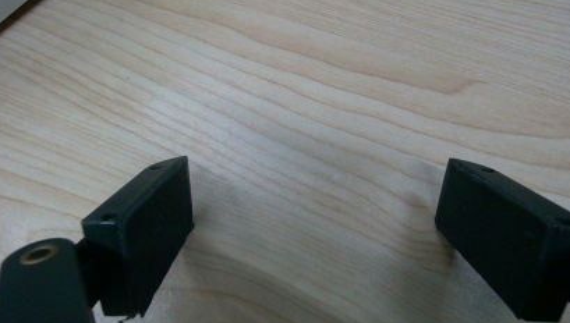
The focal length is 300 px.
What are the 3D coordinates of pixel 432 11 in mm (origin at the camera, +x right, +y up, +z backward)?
(73, 74, -149)

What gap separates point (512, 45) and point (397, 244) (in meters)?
0.112

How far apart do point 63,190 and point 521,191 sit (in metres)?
0.137

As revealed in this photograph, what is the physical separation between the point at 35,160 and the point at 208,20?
0.095 metres

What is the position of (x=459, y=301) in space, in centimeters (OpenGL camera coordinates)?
(5.2, -4.2, -8.9)

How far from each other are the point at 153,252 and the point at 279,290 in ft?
0.132

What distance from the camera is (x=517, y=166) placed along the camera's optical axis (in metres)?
0.110

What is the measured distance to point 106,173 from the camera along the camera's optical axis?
10.9cm

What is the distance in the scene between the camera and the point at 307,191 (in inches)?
4.16

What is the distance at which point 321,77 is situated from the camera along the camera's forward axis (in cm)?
13.0

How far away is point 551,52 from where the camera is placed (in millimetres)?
135

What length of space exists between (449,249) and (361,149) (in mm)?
44

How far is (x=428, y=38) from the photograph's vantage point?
0.140 m

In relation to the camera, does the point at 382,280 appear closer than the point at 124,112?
Yes

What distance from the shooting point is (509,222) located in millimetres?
65

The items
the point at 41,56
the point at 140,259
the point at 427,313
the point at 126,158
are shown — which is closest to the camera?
the point at 140,259

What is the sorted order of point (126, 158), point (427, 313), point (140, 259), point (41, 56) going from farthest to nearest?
point (41, 56) → point (126, 158) → point (427, 313) → point (140, 259)

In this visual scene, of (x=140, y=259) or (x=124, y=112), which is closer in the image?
(x=140, y=259)

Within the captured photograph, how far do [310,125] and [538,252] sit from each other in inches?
3.08

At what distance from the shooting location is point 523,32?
14.1 centimetres

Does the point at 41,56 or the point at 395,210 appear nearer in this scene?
the point at 395,210

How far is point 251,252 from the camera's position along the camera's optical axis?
96mm

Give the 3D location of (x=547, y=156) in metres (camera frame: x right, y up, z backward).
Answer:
(0.097, 0.002, -0.112)
